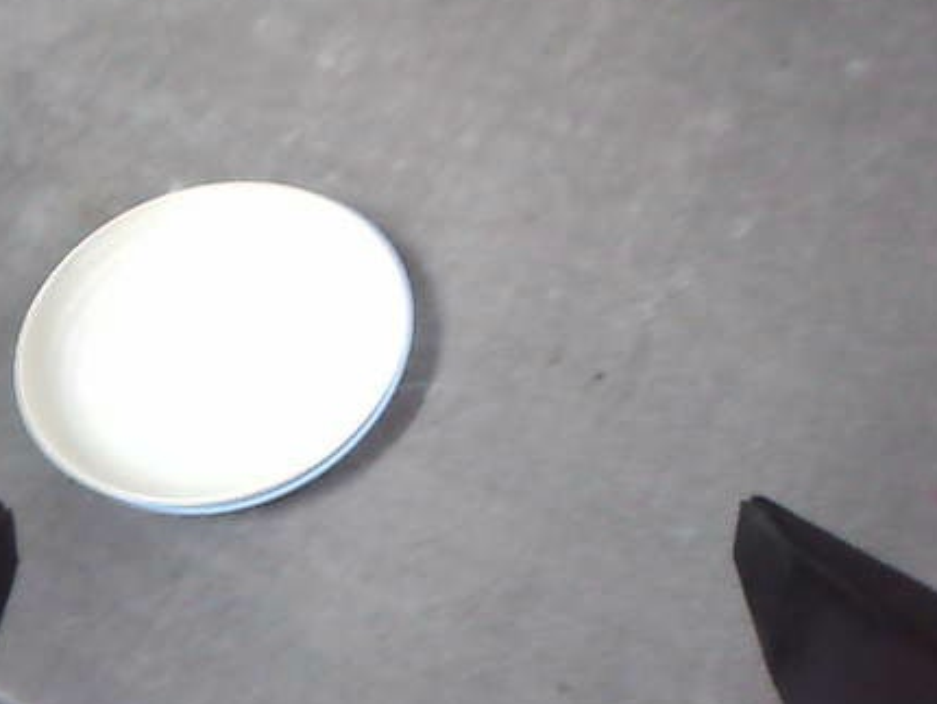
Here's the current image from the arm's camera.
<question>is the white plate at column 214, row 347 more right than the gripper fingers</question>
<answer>No.</answer>
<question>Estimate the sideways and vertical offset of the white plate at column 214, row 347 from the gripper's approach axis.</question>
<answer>Left 8.7 cm; down 14.7 cm.</answer>
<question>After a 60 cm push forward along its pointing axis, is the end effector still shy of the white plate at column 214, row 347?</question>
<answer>No.</answer>
